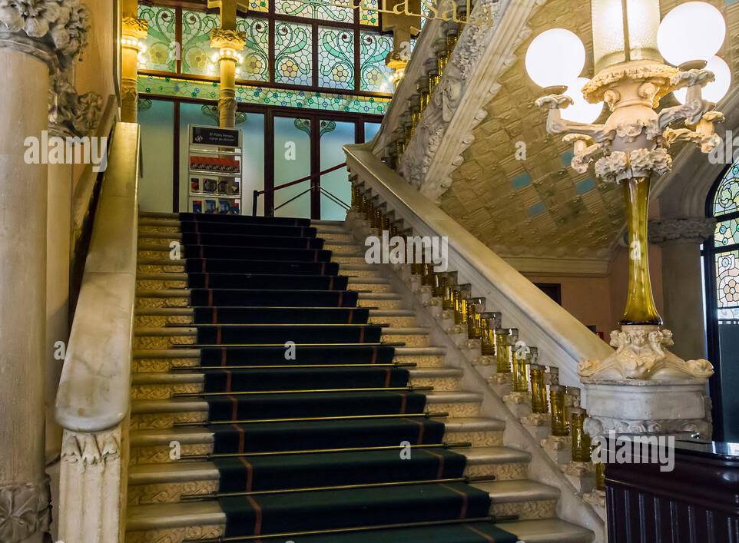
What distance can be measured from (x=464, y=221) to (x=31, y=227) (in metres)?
5.36

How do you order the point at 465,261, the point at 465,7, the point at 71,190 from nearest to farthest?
1. the point at 71,190
2. the point at 465,261
3. the point at 465,7

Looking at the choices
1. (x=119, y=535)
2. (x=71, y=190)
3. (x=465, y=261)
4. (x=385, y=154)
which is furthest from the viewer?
(x=385, y=154)

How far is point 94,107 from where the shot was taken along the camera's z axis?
14.8 feet

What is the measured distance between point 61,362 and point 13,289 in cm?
110

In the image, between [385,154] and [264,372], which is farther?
[385,154]

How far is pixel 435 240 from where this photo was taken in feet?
19.7

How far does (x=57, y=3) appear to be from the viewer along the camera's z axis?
3157 millimetres

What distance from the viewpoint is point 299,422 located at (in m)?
4.70

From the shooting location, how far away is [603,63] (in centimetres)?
342

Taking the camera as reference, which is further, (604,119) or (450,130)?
(450,130)

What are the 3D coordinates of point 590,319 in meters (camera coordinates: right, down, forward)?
(2.92, 0.63, 9.48)

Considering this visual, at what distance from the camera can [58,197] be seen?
4230 mm

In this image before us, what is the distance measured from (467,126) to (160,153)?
7224 millimetres

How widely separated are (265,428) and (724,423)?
21.6 feet

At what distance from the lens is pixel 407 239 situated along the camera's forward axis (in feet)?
22.2

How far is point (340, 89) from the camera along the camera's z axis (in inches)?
524

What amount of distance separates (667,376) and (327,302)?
11.9ft

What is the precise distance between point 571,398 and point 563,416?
0.38 ft

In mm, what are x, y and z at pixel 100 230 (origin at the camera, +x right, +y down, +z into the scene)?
(-1659, -250, 4597)

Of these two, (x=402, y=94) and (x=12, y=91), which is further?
(x=402, y=94)

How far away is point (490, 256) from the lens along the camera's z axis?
540 cm

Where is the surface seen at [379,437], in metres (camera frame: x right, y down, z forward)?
(0.06, 1.04, 4.54)
